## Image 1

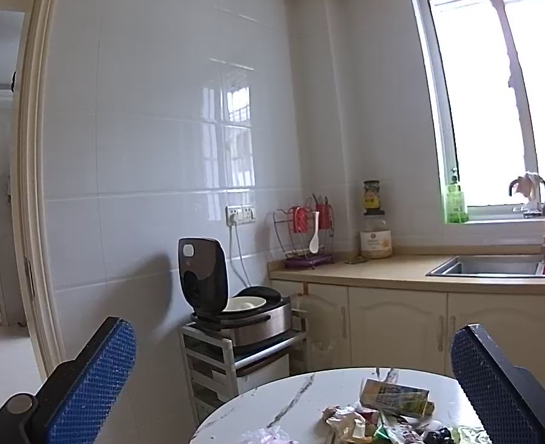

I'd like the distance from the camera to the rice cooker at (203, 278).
1.33 meters
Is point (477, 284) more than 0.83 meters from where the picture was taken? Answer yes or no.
yes
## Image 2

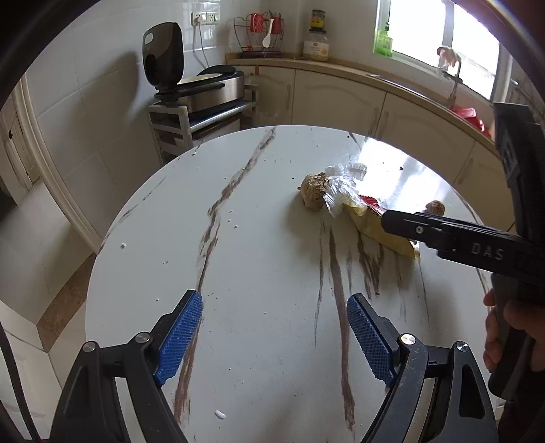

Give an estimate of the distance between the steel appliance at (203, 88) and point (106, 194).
0.64 meters
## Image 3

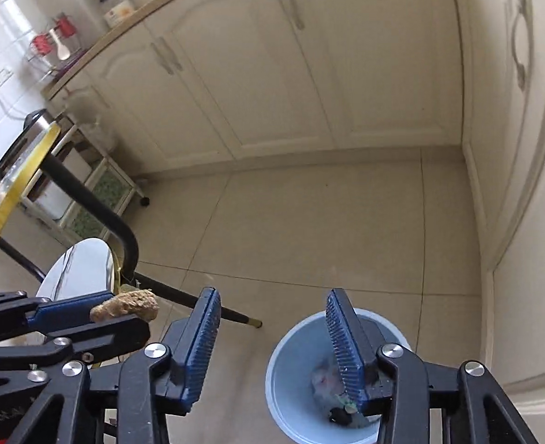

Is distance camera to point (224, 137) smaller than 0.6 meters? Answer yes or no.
no
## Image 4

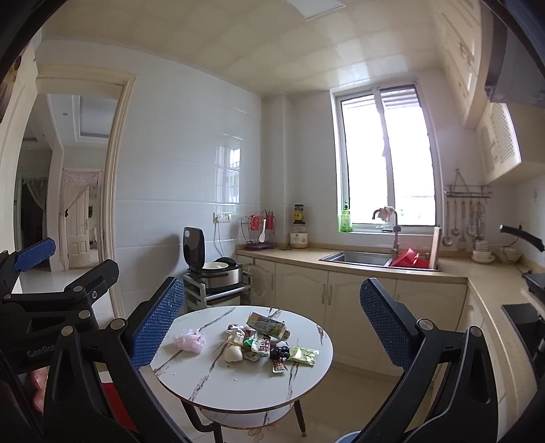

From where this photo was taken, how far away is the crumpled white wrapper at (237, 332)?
0.55 meters
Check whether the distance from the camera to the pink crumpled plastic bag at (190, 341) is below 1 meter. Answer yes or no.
yes
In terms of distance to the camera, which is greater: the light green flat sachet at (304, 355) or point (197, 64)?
point (197, 64)
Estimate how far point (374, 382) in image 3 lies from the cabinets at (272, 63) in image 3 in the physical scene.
0.86 meters
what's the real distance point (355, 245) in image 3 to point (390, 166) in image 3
0.34 meters
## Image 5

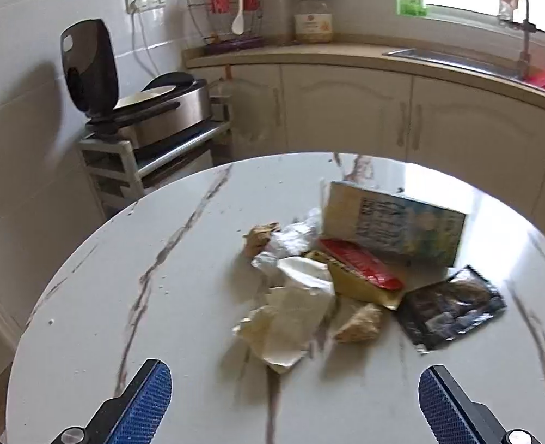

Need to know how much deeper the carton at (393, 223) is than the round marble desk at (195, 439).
0.11 meters
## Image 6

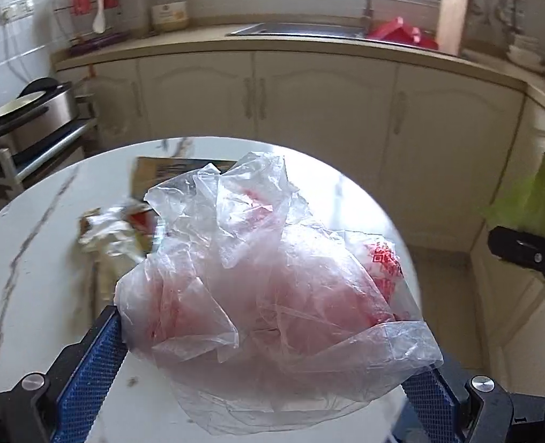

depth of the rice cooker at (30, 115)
0.83 meters
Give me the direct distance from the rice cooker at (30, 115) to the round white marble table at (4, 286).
0.78 meters
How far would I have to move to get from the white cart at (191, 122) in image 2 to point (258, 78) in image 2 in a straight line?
0.50 meters
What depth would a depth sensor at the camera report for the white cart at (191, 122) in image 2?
0.71 meters
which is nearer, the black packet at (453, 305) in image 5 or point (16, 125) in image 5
the black packet at (453, 305) in image 5
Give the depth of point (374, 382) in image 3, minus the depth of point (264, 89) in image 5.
-1.10 meters
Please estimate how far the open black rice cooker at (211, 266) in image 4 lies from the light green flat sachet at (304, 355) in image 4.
1.05 meters
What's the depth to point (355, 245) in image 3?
0.83 meters
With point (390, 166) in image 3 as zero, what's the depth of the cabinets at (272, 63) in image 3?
-0.19 meters
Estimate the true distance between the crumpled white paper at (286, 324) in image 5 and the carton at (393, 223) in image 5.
0.14 meters
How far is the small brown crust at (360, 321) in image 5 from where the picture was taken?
0.24 meters
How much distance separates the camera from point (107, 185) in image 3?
1.19 meters
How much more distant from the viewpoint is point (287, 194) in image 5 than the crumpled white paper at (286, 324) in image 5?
0.19 meters
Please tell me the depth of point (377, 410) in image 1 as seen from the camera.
0.62 meters
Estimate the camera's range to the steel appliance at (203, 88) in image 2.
0.65 meters
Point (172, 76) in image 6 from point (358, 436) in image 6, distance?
1.18 meters
